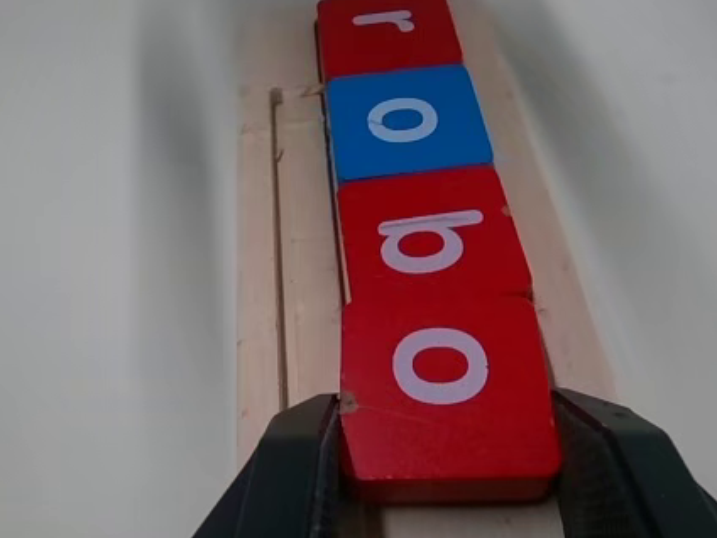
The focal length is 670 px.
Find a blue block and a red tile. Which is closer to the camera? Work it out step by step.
Blue block: at (403, 122), depth: about 12.8 cm
Red tile: at (379, 31), depth: about 15.3 cm
Compare the depths: 12.8 < 15.3
Closer: blue block
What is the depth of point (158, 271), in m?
0.139
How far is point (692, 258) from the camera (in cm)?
13.6
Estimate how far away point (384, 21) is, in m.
0.155
